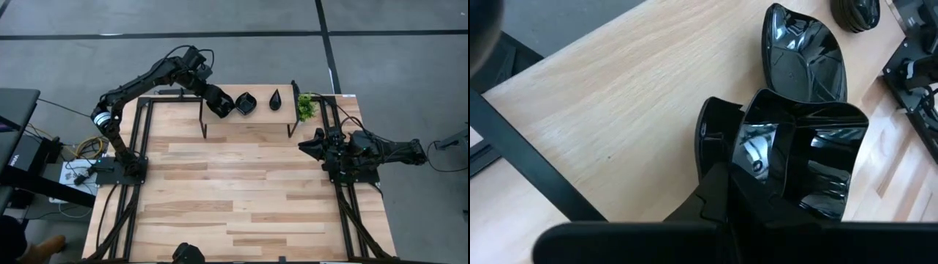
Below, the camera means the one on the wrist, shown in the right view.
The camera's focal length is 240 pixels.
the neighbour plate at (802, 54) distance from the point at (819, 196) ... 11.9 centimetres
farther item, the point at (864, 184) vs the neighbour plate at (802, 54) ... The point at (864, 184)
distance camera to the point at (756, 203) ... 6.8 centimetres
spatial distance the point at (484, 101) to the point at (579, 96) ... 4.3 centimetres
